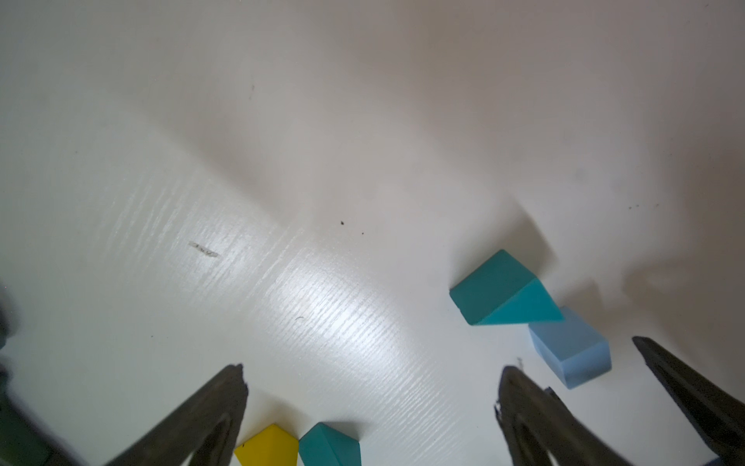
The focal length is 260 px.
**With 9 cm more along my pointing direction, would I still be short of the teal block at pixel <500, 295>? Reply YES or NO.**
NO

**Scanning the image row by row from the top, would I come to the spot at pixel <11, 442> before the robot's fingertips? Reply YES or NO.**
NO

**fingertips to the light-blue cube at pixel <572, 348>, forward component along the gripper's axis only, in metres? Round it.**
0.04

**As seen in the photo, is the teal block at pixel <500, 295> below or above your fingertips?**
above

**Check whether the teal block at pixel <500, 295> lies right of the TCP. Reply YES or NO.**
YES

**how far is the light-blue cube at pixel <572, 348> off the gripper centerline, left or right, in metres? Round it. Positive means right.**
+0.11

